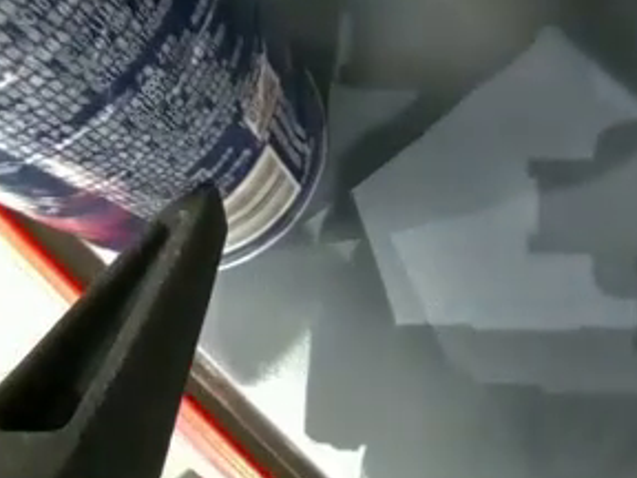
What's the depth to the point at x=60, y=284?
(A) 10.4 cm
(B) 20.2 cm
(B) 20.2 cm
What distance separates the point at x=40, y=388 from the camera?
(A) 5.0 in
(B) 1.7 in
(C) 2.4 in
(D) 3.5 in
(D) 3.5 in
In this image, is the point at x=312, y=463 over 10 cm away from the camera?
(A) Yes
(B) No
(A) Yes
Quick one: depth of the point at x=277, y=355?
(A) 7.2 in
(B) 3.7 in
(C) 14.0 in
(A) 7.2 in
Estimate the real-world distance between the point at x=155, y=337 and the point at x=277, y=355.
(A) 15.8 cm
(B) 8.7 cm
(B) 8.7 cm
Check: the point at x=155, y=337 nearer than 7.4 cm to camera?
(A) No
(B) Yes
(A) No
